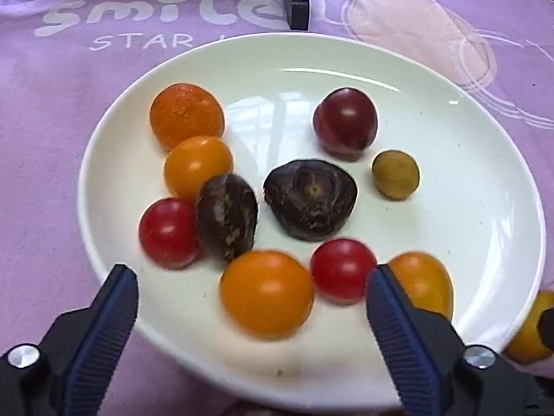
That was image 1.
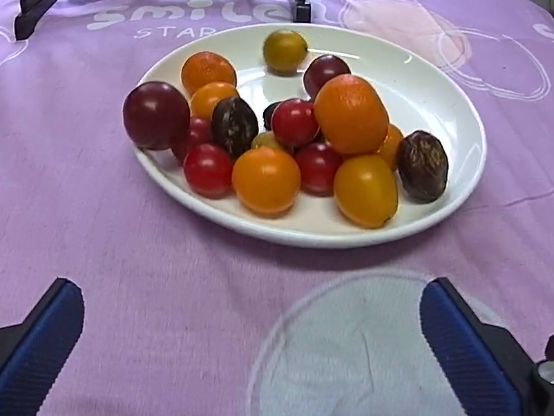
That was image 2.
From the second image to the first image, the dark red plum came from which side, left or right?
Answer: left
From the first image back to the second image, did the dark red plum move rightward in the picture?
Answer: no
